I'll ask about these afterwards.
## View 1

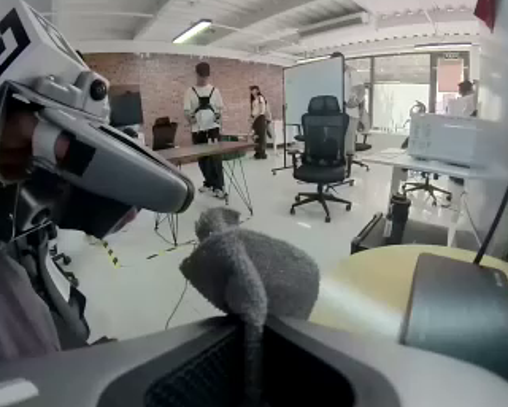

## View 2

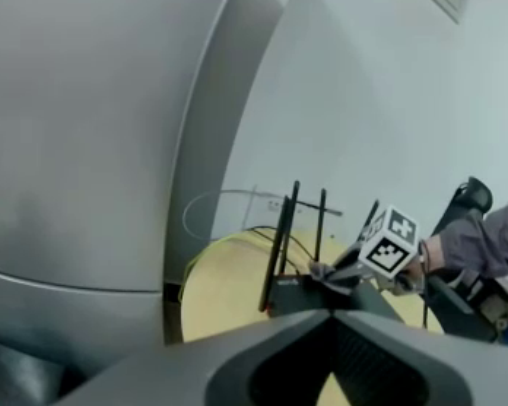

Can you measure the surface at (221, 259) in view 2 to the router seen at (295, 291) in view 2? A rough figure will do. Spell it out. Eighteen centimetres
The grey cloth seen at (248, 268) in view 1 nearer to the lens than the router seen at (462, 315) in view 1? Yes
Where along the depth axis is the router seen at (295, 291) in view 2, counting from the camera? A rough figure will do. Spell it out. Thirty-seven centimetres
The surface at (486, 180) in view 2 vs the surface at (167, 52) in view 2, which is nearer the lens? The surface at (167, 52) in view 2
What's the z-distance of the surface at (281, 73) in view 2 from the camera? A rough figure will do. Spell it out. Fifty-three centimetres
